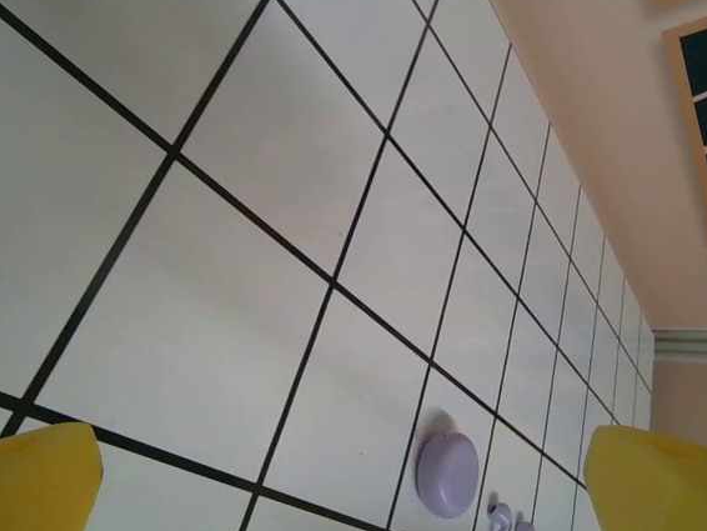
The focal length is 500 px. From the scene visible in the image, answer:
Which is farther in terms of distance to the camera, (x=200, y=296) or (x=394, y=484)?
(x=394, y=484)

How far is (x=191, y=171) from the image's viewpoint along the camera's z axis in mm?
192

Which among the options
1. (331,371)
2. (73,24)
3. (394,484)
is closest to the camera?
(73,24)

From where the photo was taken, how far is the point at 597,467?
9.1 cm

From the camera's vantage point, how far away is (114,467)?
16.2 centimetres

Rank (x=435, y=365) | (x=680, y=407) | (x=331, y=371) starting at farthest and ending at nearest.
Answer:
(x=680, y=407), (x=435, y=365), (x=331, y=371)

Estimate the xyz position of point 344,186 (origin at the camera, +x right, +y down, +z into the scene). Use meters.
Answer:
(-0.005, -0.041, 0.259)

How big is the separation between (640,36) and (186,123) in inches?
16.61

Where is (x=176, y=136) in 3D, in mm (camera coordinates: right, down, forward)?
(-68, -49, 187)

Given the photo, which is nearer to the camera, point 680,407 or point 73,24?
point 73,24

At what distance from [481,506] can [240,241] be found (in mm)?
267

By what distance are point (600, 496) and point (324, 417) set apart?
163 millimetres

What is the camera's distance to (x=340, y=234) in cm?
25.4

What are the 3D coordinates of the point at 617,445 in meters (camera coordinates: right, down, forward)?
(0.045, 0.031, 0.086)

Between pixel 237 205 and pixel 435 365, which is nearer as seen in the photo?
pixel 237 205

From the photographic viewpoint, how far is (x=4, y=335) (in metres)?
0.14

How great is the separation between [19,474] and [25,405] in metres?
0.09

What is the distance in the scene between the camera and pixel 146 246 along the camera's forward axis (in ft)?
0.58

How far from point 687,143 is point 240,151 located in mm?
500

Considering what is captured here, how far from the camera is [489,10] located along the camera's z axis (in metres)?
0.41

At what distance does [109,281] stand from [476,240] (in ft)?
0.87

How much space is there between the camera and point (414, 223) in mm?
306

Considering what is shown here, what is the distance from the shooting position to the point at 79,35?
0.16 m
